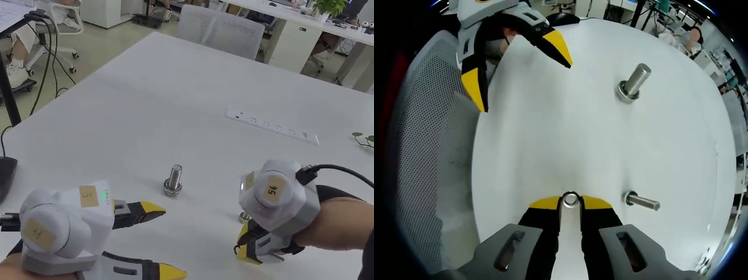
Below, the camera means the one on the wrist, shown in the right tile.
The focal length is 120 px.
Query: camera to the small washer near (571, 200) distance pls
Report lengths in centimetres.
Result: Depth: 12.9cm.
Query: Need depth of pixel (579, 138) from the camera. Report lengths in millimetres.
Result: 152mm, roughly.
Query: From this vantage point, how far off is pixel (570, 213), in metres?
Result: About 0.130m from the camera.
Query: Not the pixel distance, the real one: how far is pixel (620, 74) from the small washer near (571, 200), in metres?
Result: Roughly 0.213m in a straight line.
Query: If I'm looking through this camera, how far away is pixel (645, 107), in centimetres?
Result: Roughly 16.4cm.
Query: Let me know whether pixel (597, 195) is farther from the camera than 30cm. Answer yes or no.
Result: No.
